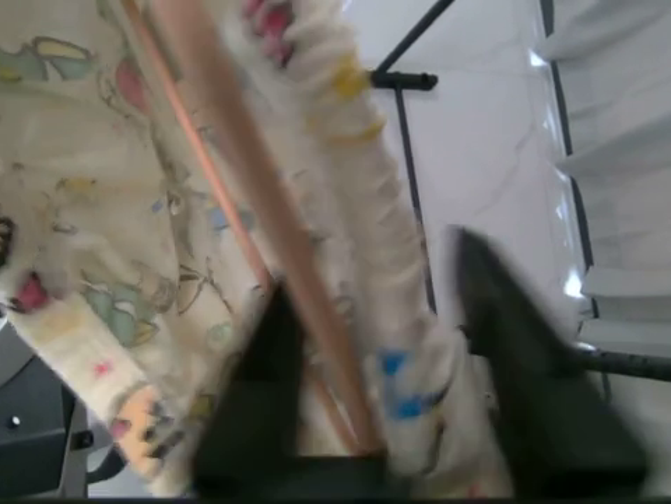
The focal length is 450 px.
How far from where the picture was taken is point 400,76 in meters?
1.241

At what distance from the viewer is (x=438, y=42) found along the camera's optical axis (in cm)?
133.8

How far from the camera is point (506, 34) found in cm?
143.8

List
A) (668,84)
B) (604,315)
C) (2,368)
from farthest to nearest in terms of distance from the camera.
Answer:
(604,315) → (668,84) → (2,368)

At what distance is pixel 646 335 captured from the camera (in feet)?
3.963

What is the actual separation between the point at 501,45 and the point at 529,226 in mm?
581

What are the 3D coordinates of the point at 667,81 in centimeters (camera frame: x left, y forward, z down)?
(-89.2, 118.4, -45.7)

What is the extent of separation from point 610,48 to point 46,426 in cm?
161.5

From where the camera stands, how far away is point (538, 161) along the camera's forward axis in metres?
1.425

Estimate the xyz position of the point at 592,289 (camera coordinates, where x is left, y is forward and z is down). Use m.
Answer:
(-0.795, 1.380, 0.115)

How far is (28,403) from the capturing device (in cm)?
24.4

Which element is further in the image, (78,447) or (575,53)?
(575,53)

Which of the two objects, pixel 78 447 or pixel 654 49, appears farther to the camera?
pixel 654 49

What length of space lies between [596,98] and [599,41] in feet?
0.541

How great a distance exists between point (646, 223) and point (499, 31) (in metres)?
0.741

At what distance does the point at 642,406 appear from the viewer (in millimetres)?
1294

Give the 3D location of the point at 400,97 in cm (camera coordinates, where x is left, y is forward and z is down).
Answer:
(-18.1, 126.3, -43.0)

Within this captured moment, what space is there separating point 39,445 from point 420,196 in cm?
111.2

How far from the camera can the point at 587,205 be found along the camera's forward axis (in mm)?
1429

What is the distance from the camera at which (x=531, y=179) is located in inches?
55.43

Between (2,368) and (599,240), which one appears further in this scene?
(599,240)

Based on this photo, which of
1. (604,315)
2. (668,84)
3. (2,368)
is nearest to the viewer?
(2,368)

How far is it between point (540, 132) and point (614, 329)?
2.125ft
